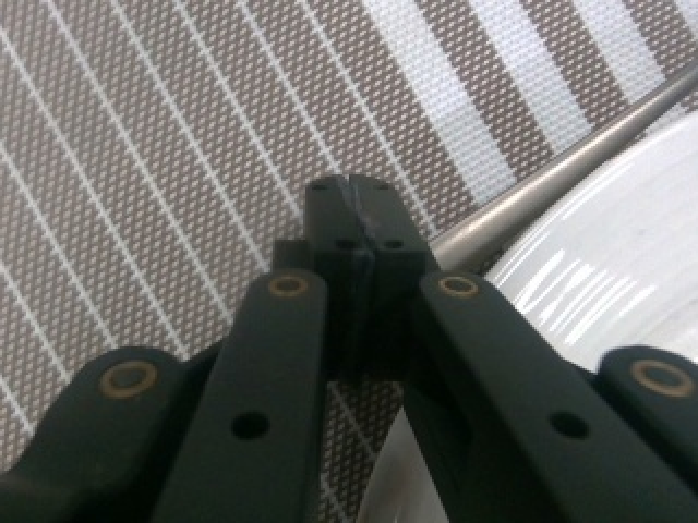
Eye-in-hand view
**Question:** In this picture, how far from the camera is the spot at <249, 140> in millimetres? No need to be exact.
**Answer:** 104 millimeters

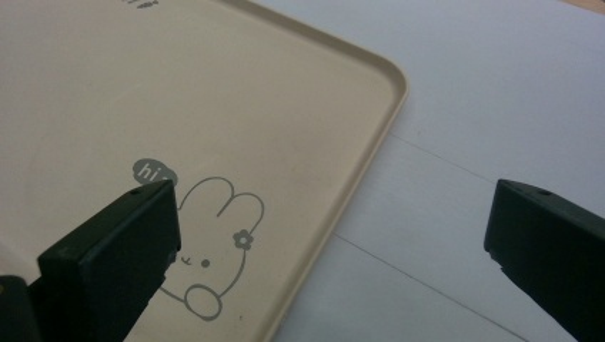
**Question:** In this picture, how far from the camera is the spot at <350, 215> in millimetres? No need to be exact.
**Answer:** 199 millimeters

